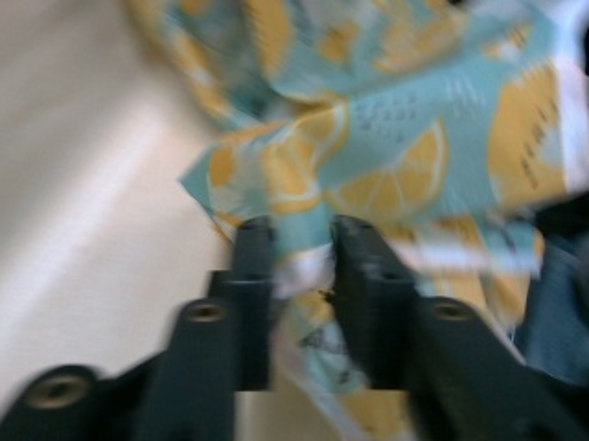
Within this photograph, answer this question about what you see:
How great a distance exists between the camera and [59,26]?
9.83 inches

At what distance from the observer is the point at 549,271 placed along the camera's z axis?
0.986 feet

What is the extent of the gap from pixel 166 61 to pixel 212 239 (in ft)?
0.456

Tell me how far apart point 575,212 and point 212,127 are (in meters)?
0.392

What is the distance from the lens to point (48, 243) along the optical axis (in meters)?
0.177

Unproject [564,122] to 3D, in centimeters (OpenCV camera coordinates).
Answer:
(6.4, -2.3, 9.8)

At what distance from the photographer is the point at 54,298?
16.6 cm

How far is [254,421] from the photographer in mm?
168

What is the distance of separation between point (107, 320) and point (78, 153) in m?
0.094

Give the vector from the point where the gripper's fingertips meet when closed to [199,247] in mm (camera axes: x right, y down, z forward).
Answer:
(-51, 6, 89)

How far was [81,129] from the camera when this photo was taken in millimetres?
215

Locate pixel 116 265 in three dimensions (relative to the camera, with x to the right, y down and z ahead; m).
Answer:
(-0.084, 0.021, 0.183)

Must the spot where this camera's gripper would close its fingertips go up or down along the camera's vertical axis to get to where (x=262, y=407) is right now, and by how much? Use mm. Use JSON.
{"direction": "down", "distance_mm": 74}

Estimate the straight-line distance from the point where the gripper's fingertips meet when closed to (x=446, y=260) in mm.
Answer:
42

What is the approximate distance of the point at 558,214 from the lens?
42.3 centimetres

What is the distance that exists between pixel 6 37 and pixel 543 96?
280 millimetres

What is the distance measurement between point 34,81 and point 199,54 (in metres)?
0.098

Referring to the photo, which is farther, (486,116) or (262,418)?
(262,418)

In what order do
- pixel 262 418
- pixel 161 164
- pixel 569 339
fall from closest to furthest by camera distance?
1. pixel 262 418
2. pixel 161 164
3. pixel 569 339

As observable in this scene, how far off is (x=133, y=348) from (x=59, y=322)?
3.2 cm

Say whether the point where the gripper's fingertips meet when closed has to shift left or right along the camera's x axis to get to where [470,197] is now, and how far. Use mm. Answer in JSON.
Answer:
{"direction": "right", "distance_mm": 43}

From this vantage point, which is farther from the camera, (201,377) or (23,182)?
(23,182)

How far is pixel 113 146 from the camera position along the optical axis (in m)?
0.216

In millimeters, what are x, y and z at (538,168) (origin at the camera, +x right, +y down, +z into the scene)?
(59, -13, 99)

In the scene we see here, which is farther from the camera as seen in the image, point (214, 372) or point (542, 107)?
point (542, 107)

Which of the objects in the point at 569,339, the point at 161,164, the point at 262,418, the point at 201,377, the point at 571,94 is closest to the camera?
the point at 201,377

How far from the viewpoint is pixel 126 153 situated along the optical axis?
217mm
